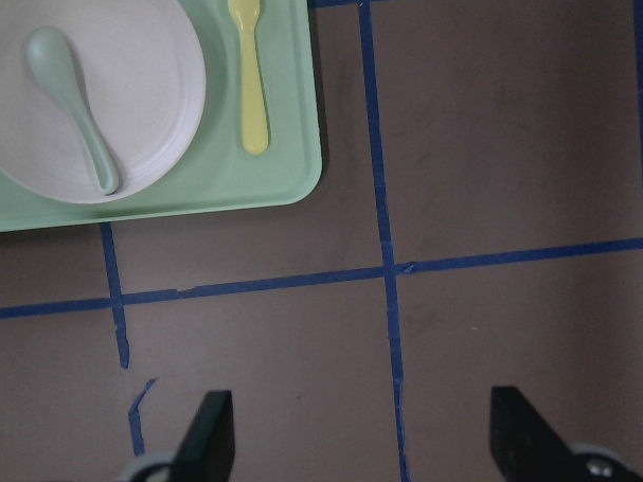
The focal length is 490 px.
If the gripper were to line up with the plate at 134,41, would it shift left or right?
Left.
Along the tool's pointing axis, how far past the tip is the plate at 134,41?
The plate at 134,41 is 275mm ahead.
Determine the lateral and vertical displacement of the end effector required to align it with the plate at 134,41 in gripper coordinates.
The gripper should go 175mm to the left and 189mm up.
